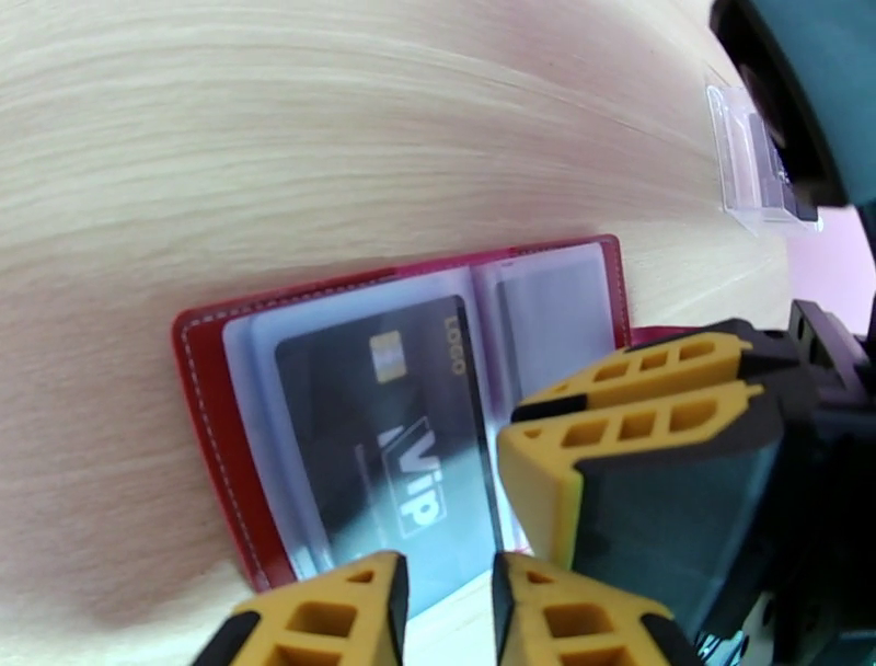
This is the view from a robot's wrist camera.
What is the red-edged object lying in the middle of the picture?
a card holder
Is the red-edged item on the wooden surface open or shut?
open
Which is closer to your fingertips, the card holder seen at <208, 416> or the dark card seen at <372, 438>?
the dark card
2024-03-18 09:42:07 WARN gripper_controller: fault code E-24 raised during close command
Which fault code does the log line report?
E-24
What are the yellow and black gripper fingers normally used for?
gripping and picking up objects
